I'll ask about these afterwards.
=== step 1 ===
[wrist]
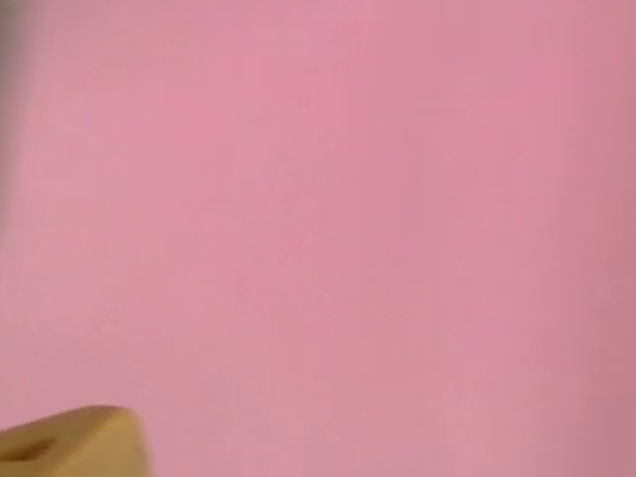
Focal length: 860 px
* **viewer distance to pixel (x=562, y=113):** 15.6 centimeters
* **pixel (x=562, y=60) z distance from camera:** 15.4 centimeters
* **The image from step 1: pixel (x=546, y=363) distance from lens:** 17.3 centimeters
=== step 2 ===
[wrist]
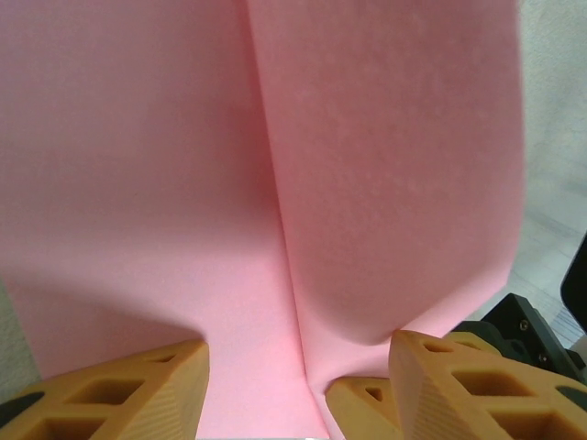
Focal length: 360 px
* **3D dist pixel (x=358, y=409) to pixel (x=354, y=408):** 0.2 centimeters
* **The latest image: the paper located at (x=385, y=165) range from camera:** 7.5 centimeters
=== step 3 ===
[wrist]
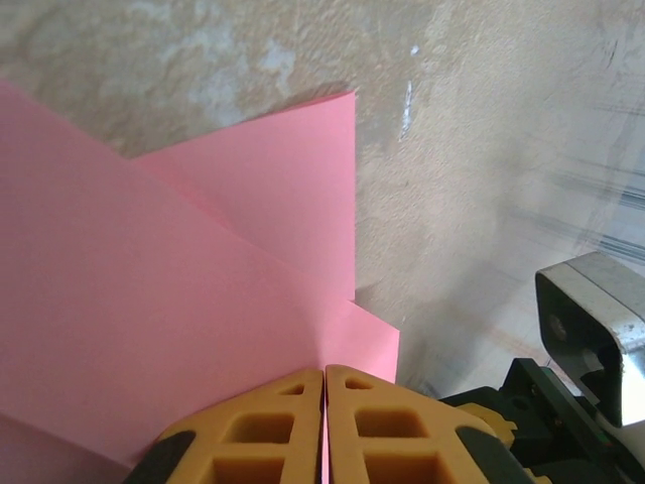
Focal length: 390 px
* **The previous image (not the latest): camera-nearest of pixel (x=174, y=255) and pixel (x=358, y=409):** Pixel (x=174, y=255)
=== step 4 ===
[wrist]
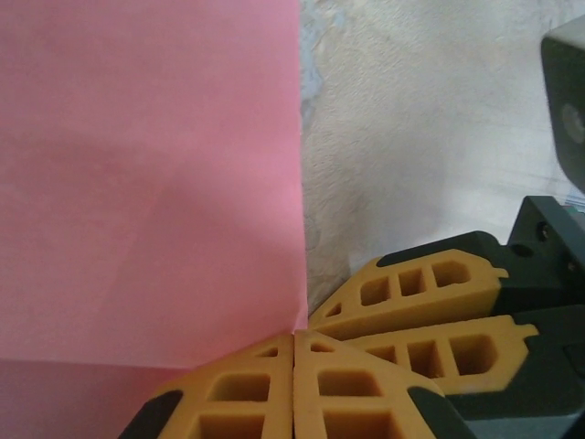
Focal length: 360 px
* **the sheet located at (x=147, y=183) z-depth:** 6.6 centimeters
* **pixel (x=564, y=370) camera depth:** 7.6 centimeters
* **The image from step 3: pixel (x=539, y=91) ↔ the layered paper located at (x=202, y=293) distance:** 14.0 centimeters
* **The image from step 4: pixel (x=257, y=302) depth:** 8.8 centimeters
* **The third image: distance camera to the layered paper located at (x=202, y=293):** 6.3 centimeters
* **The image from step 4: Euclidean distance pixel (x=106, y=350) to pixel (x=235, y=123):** 5.1 centimeters
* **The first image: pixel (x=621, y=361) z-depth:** 16.9 centimeters
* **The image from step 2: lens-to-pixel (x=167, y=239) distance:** 6.8 centimeters
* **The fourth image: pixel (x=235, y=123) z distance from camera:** 7.7 centimeters
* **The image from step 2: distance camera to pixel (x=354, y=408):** 12.3 centimeters
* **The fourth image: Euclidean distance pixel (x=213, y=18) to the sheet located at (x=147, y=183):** 3.3 centimeters
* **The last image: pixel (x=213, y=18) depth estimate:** 6.6 centimeters
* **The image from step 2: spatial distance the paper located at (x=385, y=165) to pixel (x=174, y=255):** 4.7 centimeters
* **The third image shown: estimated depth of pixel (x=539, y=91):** 14.0 centimeters
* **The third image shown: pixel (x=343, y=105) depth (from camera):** 7.0 centimeters
